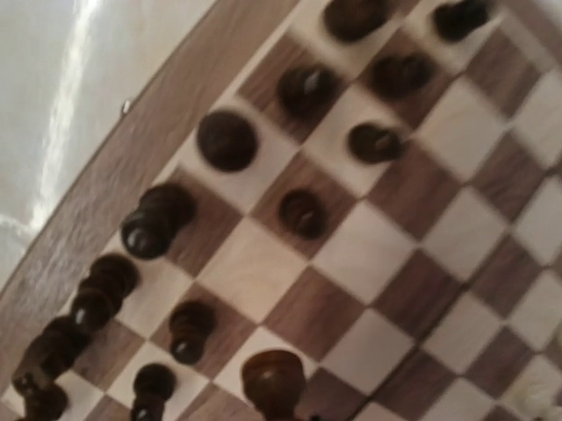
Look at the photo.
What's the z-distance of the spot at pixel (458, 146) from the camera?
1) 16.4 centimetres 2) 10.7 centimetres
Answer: 1
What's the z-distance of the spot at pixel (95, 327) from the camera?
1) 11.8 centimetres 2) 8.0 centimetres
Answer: 1
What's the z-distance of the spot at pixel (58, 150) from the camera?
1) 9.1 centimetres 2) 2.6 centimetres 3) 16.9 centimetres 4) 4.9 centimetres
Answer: 3
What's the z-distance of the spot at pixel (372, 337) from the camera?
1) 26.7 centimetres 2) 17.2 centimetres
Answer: 2
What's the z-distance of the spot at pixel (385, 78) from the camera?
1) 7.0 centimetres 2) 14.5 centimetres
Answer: 2
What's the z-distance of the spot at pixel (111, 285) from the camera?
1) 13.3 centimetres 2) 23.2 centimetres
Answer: 1
